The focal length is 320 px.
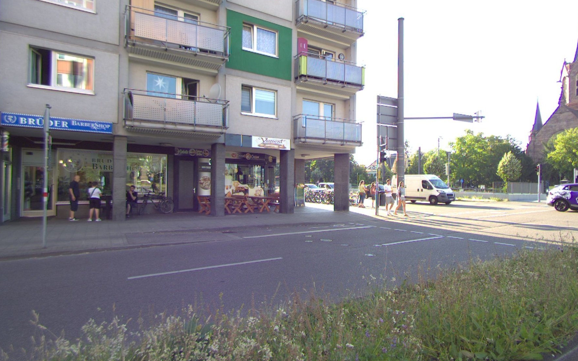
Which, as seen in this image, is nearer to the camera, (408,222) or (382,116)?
(408,222)

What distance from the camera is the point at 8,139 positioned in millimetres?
12451

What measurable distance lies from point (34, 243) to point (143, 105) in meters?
5.70

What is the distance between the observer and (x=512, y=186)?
105 feet

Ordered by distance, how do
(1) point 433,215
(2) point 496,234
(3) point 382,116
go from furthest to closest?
(3) point 382,116
(1) point 433,215
(2) point 496,234

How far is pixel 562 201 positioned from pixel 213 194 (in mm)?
19874

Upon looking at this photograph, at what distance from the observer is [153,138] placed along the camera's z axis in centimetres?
1361

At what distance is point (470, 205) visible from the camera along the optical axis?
2176 cm

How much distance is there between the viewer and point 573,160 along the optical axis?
218 feet

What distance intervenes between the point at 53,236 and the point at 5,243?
1013mm

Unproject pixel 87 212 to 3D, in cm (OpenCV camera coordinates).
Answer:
(-742, 114, 1204)

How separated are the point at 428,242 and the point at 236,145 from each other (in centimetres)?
1035

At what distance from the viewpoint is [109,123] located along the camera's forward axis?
1183cm

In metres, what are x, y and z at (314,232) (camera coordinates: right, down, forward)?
(0.80, 1.58, 10.18)

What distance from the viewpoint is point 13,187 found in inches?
499

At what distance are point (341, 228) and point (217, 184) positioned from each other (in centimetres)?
588

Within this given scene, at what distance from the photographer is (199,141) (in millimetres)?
14526

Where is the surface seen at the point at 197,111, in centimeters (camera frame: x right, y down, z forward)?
(-356, -257, 1256)

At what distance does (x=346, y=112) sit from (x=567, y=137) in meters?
76.9

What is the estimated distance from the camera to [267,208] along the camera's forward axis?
55.0ft

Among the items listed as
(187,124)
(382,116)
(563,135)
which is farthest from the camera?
(563,135)

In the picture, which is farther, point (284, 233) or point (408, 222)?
point (408, 222)

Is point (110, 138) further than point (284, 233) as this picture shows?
Yes
